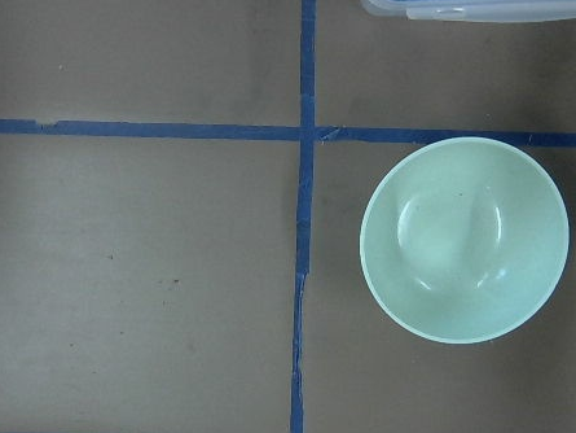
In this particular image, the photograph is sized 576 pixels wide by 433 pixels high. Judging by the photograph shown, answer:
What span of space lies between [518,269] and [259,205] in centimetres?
18.9

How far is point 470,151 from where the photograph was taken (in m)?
0.40

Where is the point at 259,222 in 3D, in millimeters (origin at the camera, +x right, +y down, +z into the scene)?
(-21, 4, 443)

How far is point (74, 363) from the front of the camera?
1.516 ft

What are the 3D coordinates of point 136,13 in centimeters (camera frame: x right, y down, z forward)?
(-10.3, -13.8, 42.4)

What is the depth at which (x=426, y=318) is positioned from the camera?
0.41 meters

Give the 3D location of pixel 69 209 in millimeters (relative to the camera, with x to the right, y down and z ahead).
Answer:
(-159, -5, 445)

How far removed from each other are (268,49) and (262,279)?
0.538 feet

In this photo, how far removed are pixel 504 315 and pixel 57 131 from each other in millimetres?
337

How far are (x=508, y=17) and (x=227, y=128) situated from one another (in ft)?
0.65

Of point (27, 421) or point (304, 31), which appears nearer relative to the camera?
point (304, 31)

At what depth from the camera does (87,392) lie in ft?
1.53

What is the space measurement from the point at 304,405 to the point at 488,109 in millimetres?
260

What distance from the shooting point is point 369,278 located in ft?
1.28

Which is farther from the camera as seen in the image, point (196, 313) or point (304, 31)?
point (196, 313)

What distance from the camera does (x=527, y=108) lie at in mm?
427

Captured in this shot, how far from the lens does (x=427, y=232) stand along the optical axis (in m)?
0.43

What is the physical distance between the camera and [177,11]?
42.3 cm

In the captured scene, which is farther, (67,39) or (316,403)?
(316,403)

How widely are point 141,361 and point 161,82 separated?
208 millimetres

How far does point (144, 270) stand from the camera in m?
0.45
